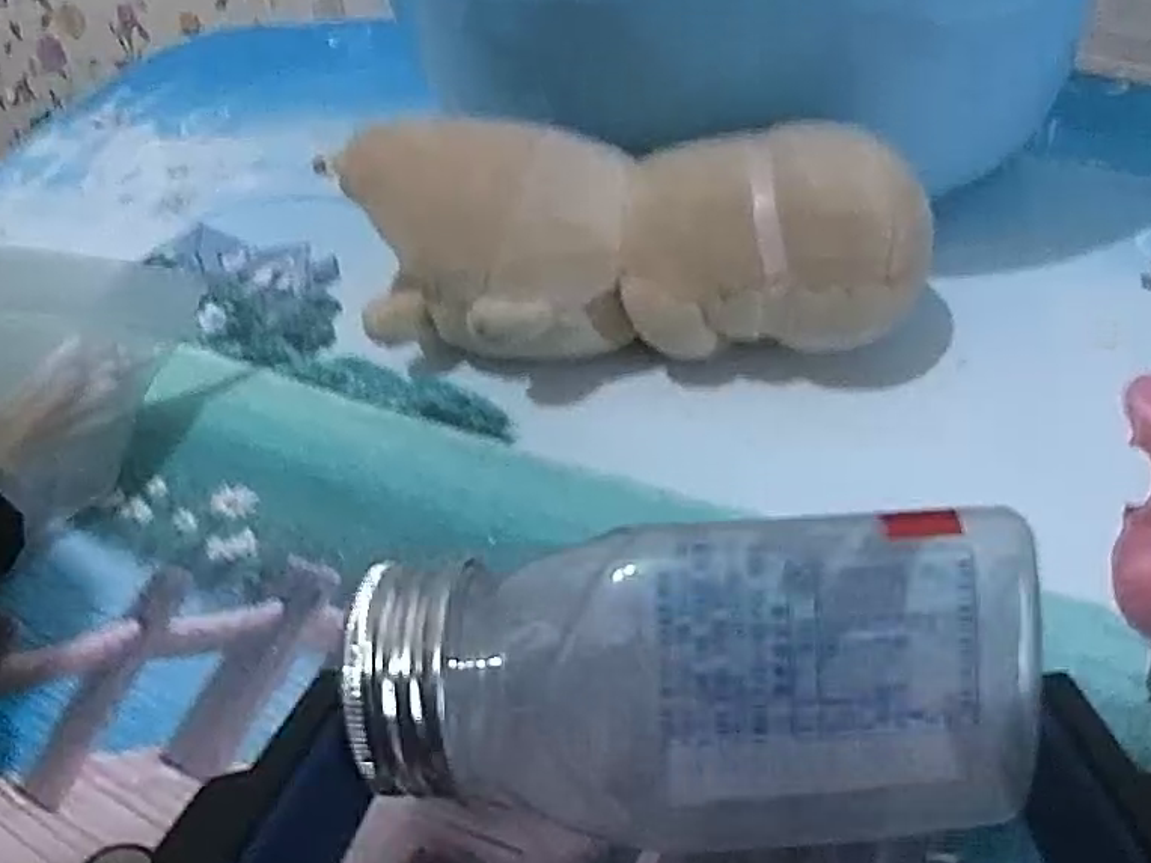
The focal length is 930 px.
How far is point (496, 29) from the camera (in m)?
0.180
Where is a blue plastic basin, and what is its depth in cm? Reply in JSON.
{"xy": [633, 20], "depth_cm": 16.5}
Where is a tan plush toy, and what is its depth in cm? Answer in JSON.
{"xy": [534, 238], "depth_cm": 16.7}
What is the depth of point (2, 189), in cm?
30.3
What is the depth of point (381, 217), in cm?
17.6
